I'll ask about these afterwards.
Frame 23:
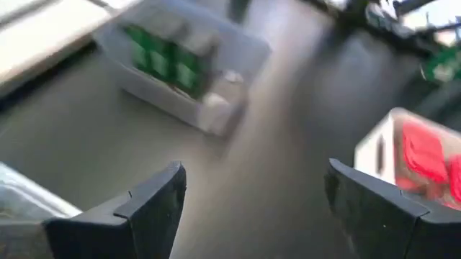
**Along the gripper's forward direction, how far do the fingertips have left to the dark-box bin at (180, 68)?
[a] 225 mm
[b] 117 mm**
a

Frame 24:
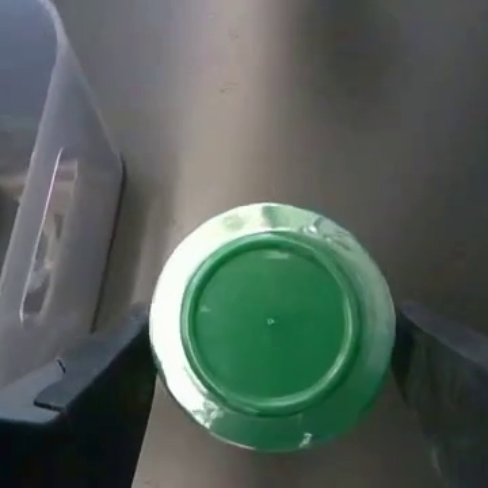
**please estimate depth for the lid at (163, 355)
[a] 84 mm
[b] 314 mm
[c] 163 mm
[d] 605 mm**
a

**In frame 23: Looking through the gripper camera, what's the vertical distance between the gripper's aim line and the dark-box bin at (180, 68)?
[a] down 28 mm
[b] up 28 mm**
b

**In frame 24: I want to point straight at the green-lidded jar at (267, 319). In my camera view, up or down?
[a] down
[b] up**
b

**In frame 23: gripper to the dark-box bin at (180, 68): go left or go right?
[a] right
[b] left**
b

